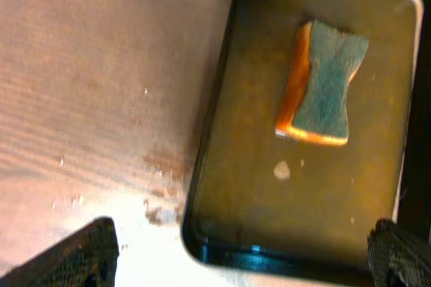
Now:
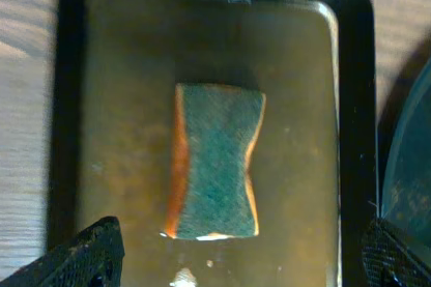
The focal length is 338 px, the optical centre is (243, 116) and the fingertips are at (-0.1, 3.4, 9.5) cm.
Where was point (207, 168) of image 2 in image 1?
[320, 83]
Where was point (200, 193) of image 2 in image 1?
[314, 98]
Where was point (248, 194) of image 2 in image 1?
[345, 110]
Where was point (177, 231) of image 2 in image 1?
[293, 122]
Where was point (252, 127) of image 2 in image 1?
[356, 61]
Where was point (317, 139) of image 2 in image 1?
[394, 90]
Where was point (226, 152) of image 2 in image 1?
[335, 76]
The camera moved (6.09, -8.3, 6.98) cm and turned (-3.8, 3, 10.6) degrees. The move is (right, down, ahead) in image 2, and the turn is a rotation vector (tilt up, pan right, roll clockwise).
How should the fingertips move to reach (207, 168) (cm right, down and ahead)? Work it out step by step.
Same point in image 1: (320, 83)
Lens distortion: small
With the camera's turn undone = (320, 83) rotated by (3.8, -3, -10.6) degrees = (293, 49)
Disparity in y = 49 - 168 = -119 px
Pixels from centre = 49 - 116 = -67 px
Depth = (focal length * move down - pixels from centre * move ahead) / disparity = (338 * (-8.3) - (-67) * 6.98) / (-119) = (-2805.4 - (-467.66)) / (-119) = -2337.74 / (-119) = 19.6 cm
Right of the camera = (x - centre x) * depth / focal length = (207 - 243) * 19.6 / 338 = -2.1 cm
Down from the camera = (y - centre y) * depth / focal length = (168 - 116) * 19.6 / 338 = 3.0 cm
From the fingertips = (right, down, depth) - fingertips = (-2.1, 3.0, 19.6) - (-0.1, 3.4, 9.5) = (-2.0, -0.4, 10.1) cm
Is that point where the fingertips would close? no
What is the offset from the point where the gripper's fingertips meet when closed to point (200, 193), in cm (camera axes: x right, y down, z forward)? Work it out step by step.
Same point in image 1: (314, 98)
Lens distortion: small
With the camera's turn undone = (314, 98) rotated by (3.8, -3, -10.6) degrees = (290, 65)
Disparity in y = 65 - 193 = -128 px
Pixels from centre = 65 - 116 = -51 px
Depth = (focal length * move down - pixels from centre * move ahead) / disparity = (338 * (-8.3) - (-51) * 6.98) / (-128) = (-2805.4 - (-355.98)) / (-128) = -2449.42 / (-128) = 19.1 cm
Right of the camera = (x - centre x) * depth / focal length = (200 - 243) * 19.1 / 338 = -2.4 cm
Down from the camera = (y - centre y) * depth / focal length = (193 - 116) * 19.1 / 338 = 4.4 cm
From the fingertips = (right, down, depth) - fingertips = (-2.4, 4.4, 19.1) - (-0.1, 3.4, 9.5) = (-2.3, 1.0, 9.6) cm
Is that point where the fingertips would close? no
